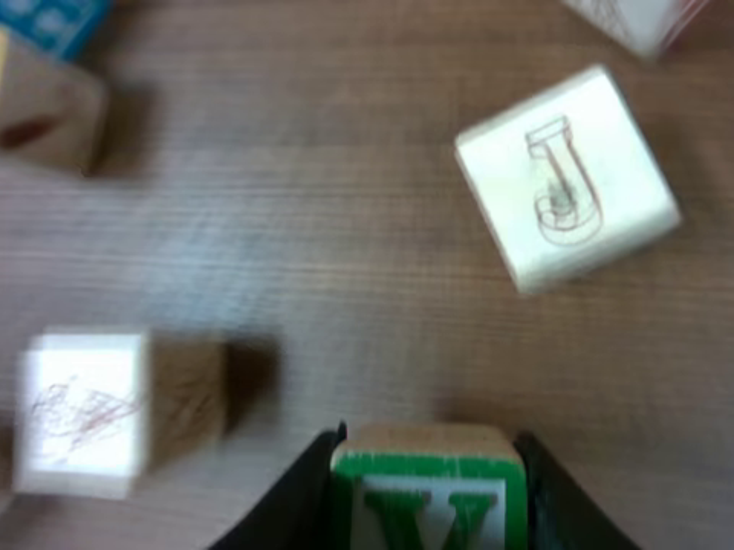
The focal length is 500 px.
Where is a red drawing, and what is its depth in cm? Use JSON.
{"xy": [568, 203], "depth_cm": 9.3}
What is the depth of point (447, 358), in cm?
12.4
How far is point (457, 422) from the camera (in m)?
0.123
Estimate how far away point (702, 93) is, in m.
0.117
